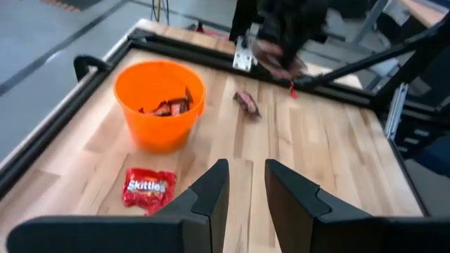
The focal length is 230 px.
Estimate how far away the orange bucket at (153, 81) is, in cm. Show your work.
True span ≈ 16.4 cm
Opposite edges: (148, 61), (181, 145)
Apparent span = √((181 − 148)² + (145 − 61)²) = 90 px
Distance = focal length × true span ÷ apparent span = 230 × 16.4 ÷ 90 = 41.9 cm
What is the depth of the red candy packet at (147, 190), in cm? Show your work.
True span ≈ 6.4 cm
Opposite edges: (145, 209), (151, 170)
Apparent span = √((151 − 145)² + (209 − 170)²) = 39 px
Distance = focal length × true span ÷ apparent span = 230 × 6.4 ÷ 39 = 37.7 cm
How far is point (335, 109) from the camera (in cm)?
63.5
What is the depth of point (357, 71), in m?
0.59
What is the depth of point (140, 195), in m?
0.35
